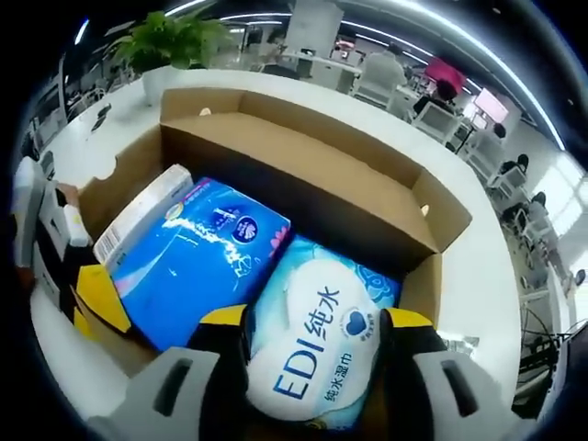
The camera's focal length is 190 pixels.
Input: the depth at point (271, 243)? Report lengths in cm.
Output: 12.7 centimetres
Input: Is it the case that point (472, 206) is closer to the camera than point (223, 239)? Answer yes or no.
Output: no
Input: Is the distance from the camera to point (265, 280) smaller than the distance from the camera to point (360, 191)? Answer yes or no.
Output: yes
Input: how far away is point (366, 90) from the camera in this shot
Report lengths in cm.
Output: 183.1 centimetres
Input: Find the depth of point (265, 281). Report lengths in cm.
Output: 11.5 centimetres
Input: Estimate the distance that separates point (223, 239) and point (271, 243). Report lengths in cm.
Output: 3.3 centimetres
